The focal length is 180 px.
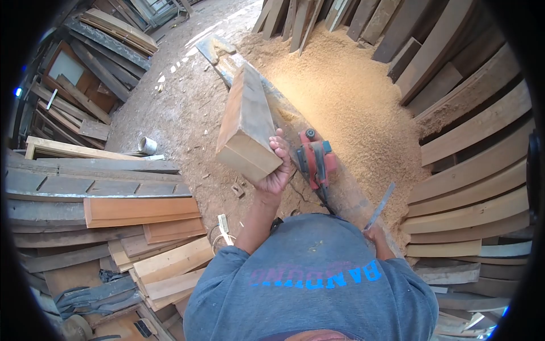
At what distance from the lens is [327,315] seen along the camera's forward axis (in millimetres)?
155

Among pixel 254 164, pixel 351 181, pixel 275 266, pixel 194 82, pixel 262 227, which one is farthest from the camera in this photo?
pixel 194 82

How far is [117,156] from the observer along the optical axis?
3.288 feet

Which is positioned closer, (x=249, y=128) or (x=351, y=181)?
(x=249, y=128)

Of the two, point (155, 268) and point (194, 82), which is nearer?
point (155, 268)

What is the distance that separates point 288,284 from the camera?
22.2cm

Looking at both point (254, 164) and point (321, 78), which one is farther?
point (321, 78)

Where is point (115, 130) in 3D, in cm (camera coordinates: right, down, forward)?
(-261.6, -71.0, 194.6)

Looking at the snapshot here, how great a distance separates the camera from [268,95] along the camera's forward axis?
2.777ft

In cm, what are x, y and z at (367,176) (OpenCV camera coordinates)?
(58.3, 1.9, 96.9)

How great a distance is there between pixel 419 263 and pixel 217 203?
1907 millimetres

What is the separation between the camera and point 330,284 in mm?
213

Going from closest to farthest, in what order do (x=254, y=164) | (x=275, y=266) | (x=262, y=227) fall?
(x=275, y=266), (x=254, y=164), (x=262, y=227)

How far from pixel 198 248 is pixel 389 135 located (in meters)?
1.55

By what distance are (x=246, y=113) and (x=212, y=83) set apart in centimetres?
183.6

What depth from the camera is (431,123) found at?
0.60 metres

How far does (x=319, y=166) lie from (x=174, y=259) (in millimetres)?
1144

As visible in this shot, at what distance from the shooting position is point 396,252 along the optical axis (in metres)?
0.66

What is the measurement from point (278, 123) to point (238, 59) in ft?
1.76

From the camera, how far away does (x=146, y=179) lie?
115.8 centimetres

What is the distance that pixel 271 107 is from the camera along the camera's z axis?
0.84 meters

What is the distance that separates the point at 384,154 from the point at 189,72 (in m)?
2.40

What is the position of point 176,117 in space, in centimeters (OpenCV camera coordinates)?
(-111.0, -64.1, 173.5)
